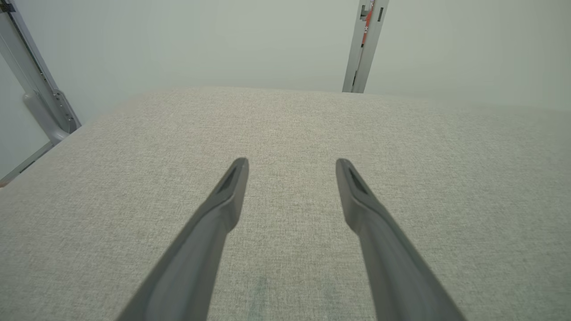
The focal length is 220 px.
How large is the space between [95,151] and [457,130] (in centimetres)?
49.1

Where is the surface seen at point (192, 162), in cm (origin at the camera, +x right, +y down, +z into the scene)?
(-10.5, 1.1, 24.0)

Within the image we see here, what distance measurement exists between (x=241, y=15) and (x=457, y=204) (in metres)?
0.639

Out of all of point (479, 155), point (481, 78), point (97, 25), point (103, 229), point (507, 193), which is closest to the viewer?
point (103, 229)

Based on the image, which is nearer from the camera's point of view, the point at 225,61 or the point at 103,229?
the point at 103,229

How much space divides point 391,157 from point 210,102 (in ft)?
0.946

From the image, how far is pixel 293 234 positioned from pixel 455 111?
37.8cm

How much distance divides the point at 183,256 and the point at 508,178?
335 millimetres

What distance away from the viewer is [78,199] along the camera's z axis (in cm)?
19.9

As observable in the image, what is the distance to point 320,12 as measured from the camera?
0.585 meters

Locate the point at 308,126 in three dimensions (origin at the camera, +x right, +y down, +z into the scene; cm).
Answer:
(3.1, -3.7, 30.6)

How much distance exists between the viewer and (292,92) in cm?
41.0

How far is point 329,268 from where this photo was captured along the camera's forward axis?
0.164 m

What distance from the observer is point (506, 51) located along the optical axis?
63.9 centimetres

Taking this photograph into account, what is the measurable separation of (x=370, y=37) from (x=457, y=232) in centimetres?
60.9

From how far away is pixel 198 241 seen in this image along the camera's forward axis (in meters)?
0.066

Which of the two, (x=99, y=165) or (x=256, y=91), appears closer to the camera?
(x=99, y=165)

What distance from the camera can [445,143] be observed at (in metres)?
0.286

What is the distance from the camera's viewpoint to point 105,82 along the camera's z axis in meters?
0.687

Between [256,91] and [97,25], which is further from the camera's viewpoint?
[97,25]

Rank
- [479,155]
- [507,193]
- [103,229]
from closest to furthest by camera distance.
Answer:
[103,229] < [507,193] < [479,155]

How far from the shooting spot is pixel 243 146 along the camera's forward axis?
26.5 centimetres

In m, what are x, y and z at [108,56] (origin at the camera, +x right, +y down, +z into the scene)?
(-0.546, -0.294, 0.640)
